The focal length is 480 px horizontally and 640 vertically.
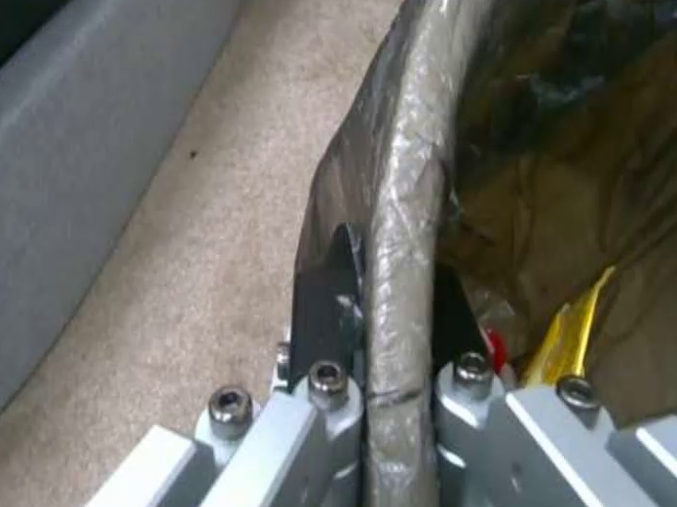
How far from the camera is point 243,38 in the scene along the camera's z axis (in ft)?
2.40

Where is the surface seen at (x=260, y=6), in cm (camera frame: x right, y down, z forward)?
(-12.8, -30.4, 77.6)

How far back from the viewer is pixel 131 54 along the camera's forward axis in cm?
49.9

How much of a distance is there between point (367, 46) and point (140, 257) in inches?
15.88

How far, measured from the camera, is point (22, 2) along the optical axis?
1.265ft

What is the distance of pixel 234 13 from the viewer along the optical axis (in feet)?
2.42

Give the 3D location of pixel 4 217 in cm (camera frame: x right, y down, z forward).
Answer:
(-27.7, -2.3, 37.5)

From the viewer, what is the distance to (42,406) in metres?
0.42

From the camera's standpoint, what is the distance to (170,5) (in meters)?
0.56

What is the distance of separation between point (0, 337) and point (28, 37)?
199mm

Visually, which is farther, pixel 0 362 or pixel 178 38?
pixel 178 38

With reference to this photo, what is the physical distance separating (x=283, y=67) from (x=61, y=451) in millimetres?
474

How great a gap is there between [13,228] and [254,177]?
0.27 metres

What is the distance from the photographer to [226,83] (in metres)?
0.68

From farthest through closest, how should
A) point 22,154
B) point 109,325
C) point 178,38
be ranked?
point 178,38 > point 109,325 > point 22,154

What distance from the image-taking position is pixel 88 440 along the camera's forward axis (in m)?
0.40

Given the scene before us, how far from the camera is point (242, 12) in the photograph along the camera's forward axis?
2.518 ft

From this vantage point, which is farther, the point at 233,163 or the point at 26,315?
the point at 233,163

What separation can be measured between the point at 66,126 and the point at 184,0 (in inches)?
8.90

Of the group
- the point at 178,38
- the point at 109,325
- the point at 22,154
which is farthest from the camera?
the point at 178,38

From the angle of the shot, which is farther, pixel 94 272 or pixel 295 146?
pixel 295 146

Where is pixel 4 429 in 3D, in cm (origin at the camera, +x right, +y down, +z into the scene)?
(-30.5, 12.1, 41.0)
